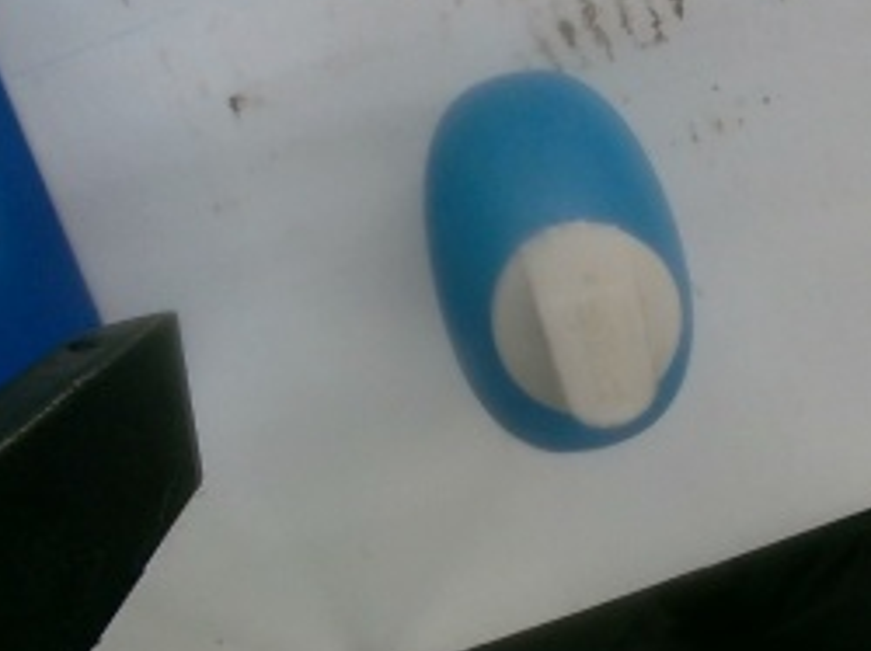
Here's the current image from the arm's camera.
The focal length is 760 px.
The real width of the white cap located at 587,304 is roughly 31 mm.
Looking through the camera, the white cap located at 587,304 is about 122 mm away.
